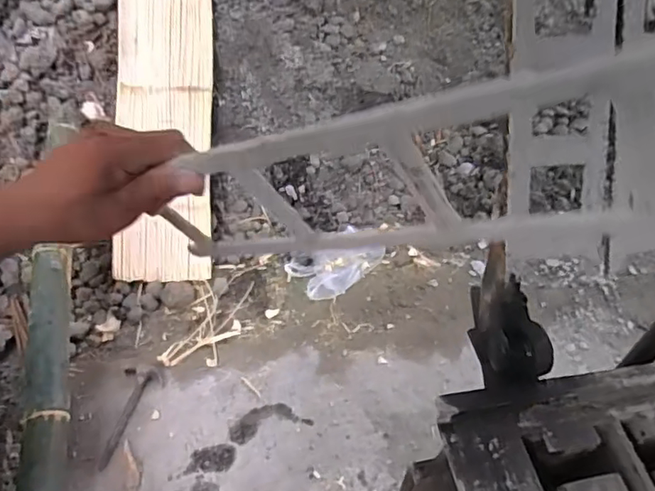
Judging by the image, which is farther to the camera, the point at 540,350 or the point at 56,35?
the point at 56,35

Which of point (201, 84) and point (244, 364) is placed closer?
point (244, 364)

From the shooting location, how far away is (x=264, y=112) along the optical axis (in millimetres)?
2037

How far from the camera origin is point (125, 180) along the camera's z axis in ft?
1.135

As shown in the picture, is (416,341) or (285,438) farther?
(416,341)

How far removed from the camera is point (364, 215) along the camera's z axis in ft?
6.608

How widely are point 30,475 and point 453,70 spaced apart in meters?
1.953

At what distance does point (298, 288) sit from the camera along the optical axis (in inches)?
70.35

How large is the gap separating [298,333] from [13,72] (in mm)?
1240

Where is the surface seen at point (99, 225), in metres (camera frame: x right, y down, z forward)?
(-0.147, -0.013, 0.353)

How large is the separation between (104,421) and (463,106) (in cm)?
141.5

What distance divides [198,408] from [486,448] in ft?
3.340

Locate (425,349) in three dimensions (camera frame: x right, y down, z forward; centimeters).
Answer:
(29.1, 30.9, 159.2)

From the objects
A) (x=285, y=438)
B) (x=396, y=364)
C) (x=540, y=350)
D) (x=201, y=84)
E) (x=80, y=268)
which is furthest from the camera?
(x=201, y=84)

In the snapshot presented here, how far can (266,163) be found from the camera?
2017 millimetres

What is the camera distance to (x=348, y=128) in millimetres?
2020

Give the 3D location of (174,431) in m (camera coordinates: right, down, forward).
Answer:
(-0.398, 0.485, 1.403)

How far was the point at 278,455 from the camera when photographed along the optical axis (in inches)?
54.53

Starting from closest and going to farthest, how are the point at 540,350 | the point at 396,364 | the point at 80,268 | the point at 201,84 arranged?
the point at 540,350 < the point at 396,364 < the point at 80,268 < the point at 201,84

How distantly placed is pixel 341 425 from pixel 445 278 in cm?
64.1

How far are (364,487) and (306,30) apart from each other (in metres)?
1.618

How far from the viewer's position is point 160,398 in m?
1.460

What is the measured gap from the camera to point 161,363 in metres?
1.536
